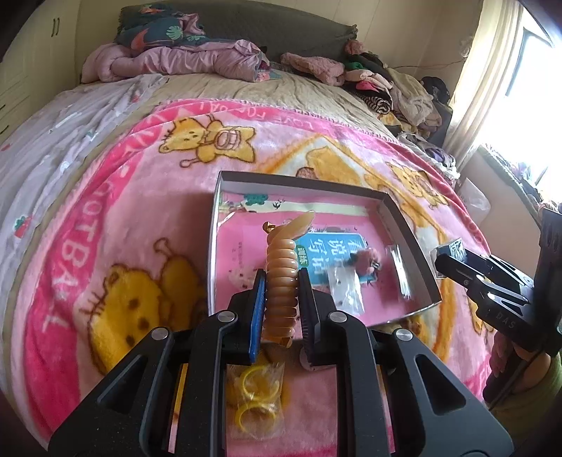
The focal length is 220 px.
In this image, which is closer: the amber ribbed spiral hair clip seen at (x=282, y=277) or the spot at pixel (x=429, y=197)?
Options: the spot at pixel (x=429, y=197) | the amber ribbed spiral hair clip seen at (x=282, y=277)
the amber ribbed spiral hair clip seen at (x=282, y=277)
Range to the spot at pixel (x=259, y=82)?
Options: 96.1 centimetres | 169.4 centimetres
96.1 centimetres
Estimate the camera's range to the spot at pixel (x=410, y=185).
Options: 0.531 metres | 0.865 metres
0.531 metres
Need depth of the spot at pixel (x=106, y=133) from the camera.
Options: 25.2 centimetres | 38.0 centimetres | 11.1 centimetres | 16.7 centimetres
38.0 centimetres
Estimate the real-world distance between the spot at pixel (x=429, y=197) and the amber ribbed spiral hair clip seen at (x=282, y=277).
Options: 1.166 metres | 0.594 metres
0.594 metres
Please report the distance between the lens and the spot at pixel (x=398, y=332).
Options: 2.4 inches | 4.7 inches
2.4 inches
